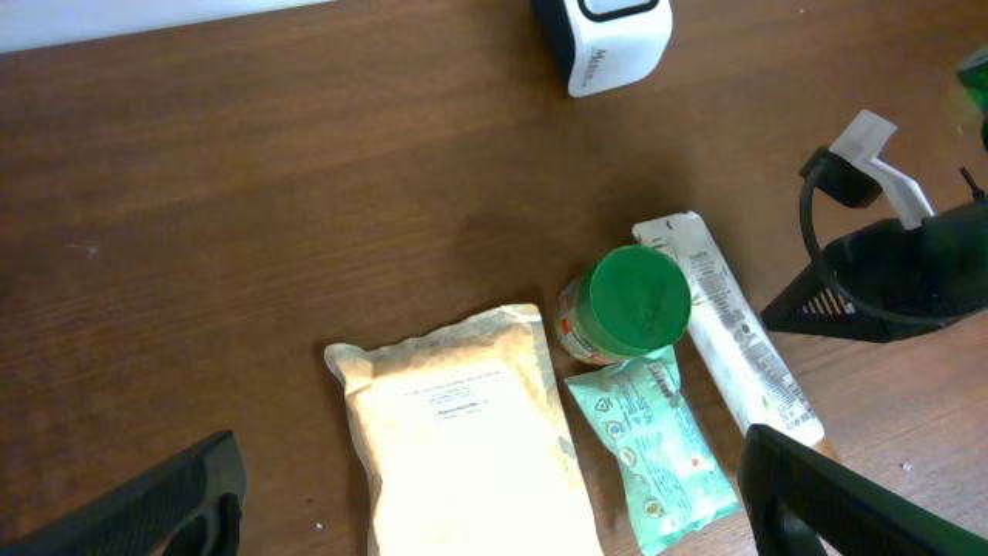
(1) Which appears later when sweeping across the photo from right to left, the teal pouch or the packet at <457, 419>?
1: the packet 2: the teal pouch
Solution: 1
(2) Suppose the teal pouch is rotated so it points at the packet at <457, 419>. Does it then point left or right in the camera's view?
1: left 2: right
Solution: 1
